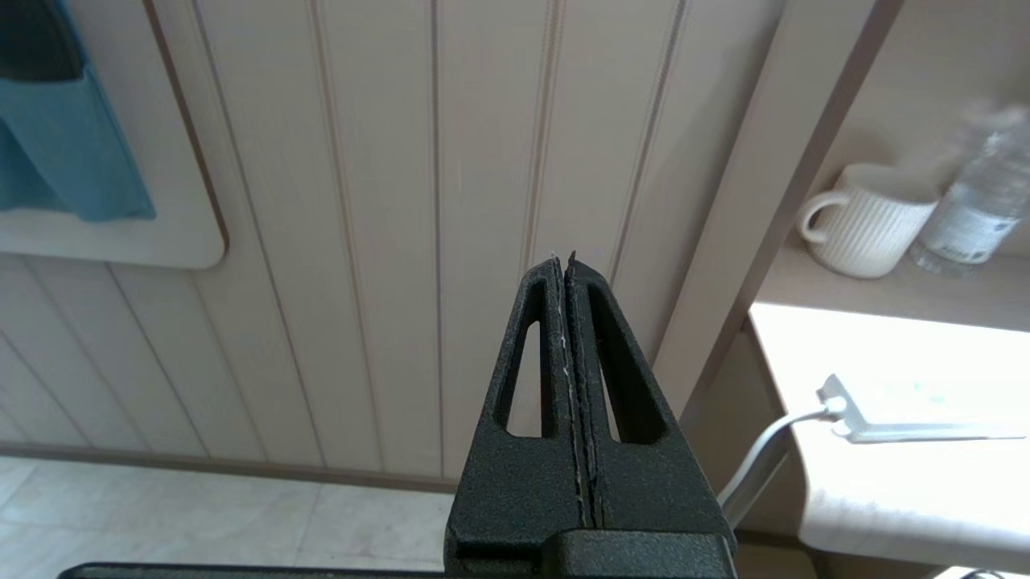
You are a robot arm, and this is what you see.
Before I do anything, I need to know how wide the white mug is.
Answer: ~10 centimetres
Which is the more faraway one, the power strip or the white mug?
Answer: the white mug
